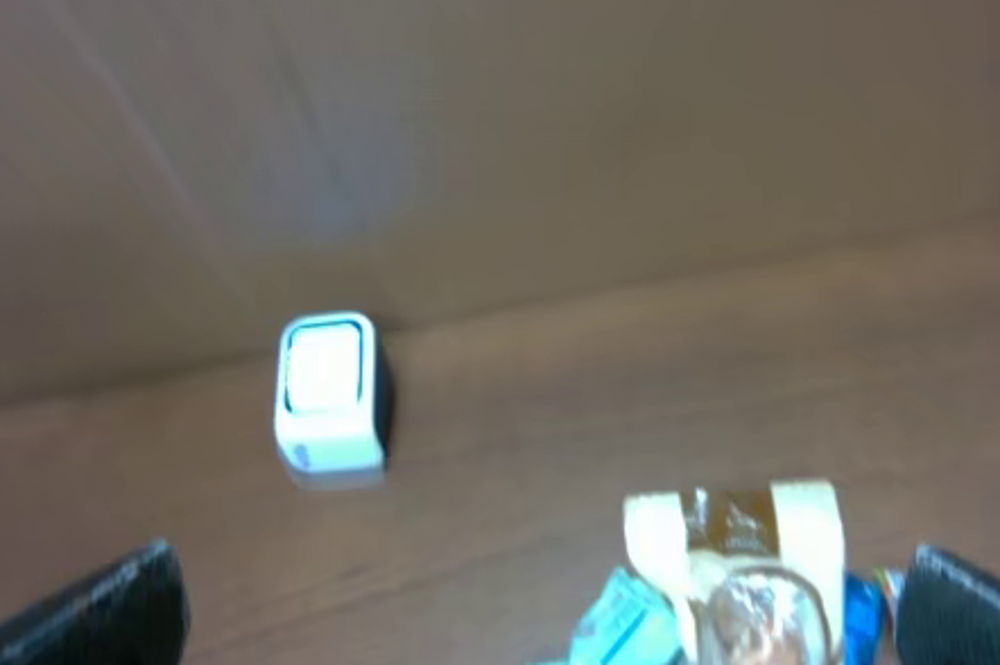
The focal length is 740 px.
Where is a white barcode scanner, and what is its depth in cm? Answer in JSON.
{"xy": [335, 387], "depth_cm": 64.8}
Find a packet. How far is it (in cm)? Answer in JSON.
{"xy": [738, 553], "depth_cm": 52.4}
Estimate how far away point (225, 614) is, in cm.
60.2
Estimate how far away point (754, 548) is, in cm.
52.3
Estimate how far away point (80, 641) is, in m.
0.073
